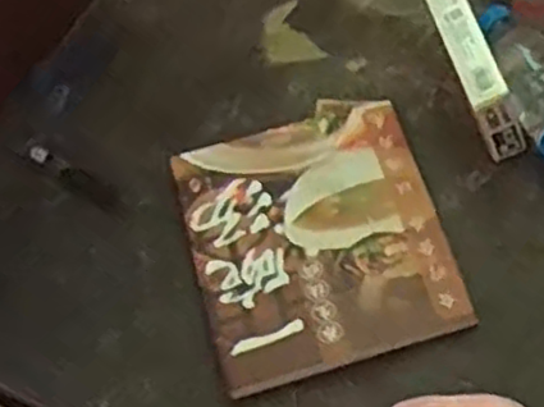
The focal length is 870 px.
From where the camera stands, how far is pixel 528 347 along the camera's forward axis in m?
0.600

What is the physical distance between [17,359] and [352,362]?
31.6cm

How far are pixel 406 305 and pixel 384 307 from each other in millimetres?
16

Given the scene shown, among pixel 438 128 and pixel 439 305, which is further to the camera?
pixel 438 128

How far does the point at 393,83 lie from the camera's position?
74.9 cm

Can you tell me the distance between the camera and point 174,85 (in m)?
0.825

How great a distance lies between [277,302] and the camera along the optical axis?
2.110ft

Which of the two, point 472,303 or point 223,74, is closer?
point 472,303

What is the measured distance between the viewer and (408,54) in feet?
2.487

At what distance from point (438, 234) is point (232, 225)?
0.160 metres

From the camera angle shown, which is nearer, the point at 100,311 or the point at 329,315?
the point at 329,315

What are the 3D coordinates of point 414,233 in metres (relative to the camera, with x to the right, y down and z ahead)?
(0.110, 0.023, 0.666)

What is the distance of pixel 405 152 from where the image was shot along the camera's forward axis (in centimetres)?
70.7

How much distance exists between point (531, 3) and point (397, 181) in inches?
7.41

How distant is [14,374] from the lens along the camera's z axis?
2.535 ft

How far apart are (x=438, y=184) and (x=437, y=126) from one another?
5.9cm

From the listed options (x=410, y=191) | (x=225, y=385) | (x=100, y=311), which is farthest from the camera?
(x=100, y=311)

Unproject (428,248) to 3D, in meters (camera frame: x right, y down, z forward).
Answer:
(0.118, 0.034, 0.649)

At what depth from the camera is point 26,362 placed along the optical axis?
2.541 feet

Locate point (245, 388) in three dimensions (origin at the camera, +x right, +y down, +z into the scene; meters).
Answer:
(-0.019, 0.130, 0.611)

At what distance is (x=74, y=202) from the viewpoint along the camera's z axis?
2.435 ft

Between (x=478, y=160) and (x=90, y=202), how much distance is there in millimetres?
319

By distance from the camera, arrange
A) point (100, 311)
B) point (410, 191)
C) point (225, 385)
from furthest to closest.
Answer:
1. point (100, 311)
2. point (410, 191)
3. point (225, 385)
